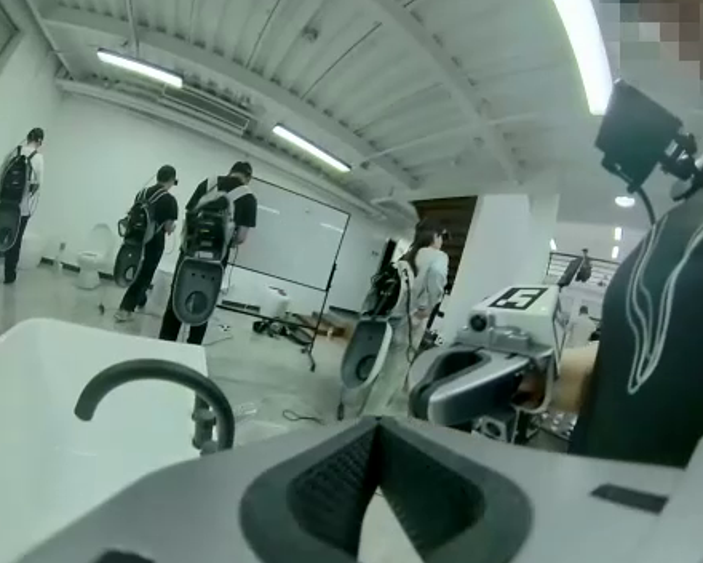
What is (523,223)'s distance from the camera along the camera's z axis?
2.413 m

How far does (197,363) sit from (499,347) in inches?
37.59

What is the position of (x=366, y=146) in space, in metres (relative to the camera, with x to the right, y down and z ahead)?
(0.171, -1.780, 2.961)

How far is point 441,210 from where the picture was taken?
3.400 metres

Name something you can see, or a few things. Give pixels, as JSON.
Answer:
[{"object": "tap", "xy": [152, 370]}]

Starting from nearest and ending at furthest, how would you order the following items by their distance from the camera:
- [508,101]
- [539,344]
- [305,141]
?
[539,344] → [508,101] → [305,141]

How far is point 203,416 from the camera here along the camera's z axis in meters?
0.430

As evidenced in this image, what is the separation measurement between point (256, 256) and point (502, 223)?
2799mm

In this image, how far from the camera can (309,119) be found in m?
2.524

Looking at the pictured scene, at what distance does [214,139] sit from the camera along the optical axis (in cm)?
316.6

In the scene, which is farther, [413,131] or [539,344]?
[413,131]

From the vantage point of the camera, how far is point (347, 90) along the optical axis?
212.8 centimetres

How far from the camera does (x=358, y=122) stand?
2.631 m

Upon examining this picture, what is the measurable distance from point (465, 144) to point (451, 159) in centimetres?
38.3

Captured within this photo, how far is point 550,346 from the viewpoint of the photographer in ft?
0.475

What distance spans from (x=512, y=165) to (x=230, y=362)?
3362 millimetres

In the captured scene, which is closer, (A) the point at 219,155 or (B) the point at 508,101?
(B) the point at 508,101

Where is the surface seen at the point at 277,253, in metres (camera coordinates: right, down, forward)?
(-0.728, -0.276, 2.334)
